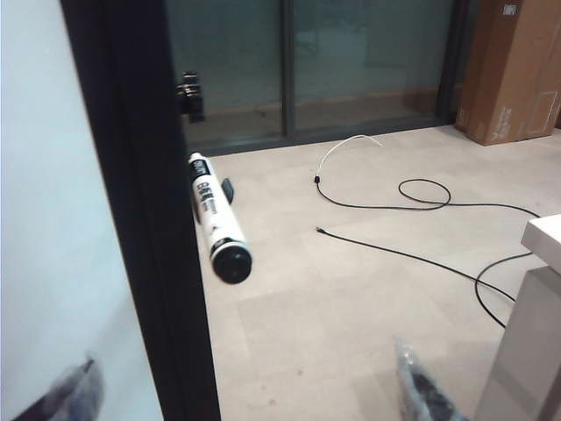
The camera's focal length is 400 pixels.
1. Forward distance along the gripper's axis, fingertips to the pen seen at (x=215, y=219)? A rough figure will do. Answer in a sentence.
The pen seen at (x=215, y=219) is 8 centimetres ahead.
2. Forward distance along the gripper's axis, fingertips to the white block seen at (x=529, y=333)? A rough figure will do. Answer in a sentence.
The white block seen at (x=529, y=333) is 19 centimetres ahead.
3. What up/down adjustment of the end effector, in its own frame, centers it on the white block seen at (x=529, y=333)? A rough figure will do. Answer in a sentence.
The gripper's vertical error to the white block seen at (x=529, y=333), expressed in its own frame, is 20 centimetres down.
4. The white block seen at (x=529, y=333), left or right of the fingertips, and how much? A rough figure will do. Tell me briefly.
About 22 centimetres to the right, I think.
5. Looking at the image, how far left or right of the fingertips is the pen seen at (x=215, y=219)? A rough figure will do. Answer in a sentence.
It's 2 centimetres to the left.
